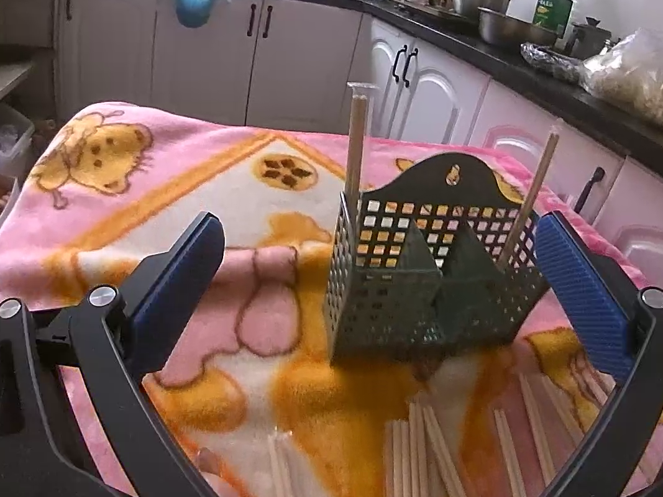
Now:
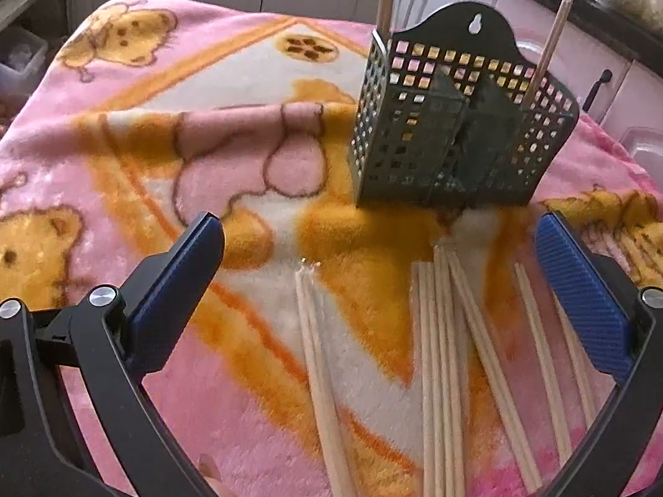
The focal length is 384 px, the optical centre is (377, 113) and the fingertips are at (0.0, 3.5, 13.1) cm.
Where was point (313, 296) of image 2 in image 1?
[287, 459]
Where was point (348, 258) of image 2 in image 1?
[322, 420]
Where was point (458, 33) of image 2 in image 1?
[435, 186]
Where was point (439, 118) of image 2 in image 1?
[413, 288]
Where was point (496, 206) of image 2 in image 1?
[478, 350]
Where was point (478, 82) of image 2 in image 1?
[457, 233]
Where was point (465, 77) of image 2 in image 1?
[443, 228]
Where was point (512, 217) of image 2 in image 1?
[495, 361]
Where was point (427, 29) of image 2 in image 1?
[400, 186]
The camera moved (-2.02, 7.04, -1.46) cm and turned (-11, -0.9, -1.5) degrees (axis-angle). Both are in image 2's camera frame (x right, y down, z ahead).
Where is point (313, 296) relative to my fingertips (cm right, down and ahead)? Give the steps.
In image 1: (287, 459)
Lens distortion: too large to triangulate
Depth ~ 22.2 cm
Right of the camera ~ -4.1 cm
Down from the camera ~ 11.6 cm
Offset = (right, down, depth) - fingertips = (-4.1, 11.6, 22.2) - (0.0, 3.5, 13.1) = (-4.1, 8.1, 9.1) cm
Would the fingertips close on that exact spot? no
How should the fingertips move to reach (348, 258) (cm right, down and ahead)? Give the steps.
In image 1: (322, 420)
Lens distortion: too large to triangulate
Depth ~ 25.6 cm
Right of the camera ~ -2.0 cm
Down from the camera ~ 10.2 cm
Offset = (right, down, depth) - fingertips = (-2.0, 10.2, 25.6) - (0.0, 3.5, 13.1) = (-2.0, 6.7, 12.5) cm
Would the fingertips close on that exact spot? no
